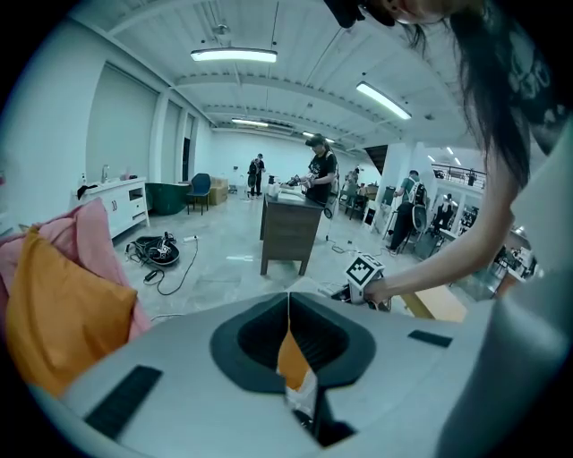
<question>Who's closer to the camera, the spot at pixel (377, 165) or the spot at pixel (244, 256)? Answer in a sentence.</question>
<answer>Pretty sure it's the spot at pixel (244, 256).</answer>
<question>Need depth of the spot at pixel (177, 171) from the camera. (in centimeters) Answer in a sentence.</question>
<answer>It's 285 cm away.</answer>
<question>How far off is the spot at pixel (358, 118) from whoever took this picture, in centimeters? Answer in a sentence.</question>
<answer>I'd estimate 264 cm.</answer>
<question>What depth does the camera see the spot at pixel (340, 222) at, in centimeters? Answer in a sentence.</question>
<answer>I'd estimate 355 cm.</answer>
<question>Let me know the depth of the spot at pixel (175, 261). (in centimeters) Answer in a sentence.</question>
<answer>It's about 115 cm away.</answer>
